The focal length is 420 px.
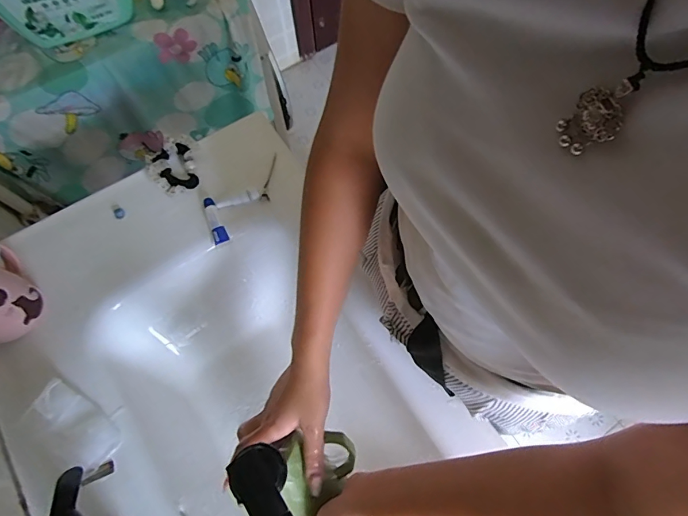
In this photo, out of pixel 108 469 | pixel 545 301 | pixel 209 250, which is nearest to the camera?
pixel 545 301

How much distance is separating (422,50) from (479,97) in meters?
0.04

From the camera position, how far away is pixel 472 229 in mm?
202

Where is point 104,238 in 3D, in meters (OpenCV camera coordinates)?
(-0.329, -0.028, 0.602)

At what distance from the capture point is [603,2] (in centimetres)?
12.5

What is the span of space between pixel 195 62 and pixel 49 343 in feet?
1.86

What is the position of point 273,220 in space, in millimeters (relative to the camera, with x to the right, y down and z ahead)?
(-100, -54, 615)

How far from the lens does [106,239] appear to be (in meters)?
0.60

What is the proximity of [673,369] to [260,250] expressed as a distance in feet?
1.76

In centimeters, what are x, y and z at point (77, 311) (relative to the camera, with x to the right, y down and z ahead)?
(-34.2, 6.9, 56.3)

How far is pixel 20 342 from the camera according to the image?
0.54m

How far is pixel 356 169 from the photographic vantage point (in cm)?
38.3

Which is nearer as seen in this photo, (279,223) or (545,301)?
(545,301)

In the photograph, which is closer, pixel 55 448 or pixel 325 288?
pixel 325 288

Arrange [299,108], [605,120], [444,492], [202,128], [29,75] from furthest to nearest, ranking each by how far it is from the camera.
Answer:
[299,108] → [202,128] → [29,75] → [444,492] → [605,120]

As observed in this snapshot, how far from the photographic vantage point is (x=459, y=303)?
302mm

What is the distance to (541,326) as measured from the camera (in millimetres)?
189

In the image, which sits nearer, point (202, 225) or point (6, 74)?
point (202, 225)

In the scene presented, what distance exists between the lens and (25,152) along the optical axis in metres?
0.79

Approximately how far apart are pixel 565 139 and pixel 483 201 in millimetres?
46

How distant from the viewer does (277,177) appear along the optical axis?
2.033 feet

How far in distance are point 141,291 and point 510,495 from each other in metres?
0.50

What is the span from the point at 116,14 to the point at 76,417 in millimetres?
653
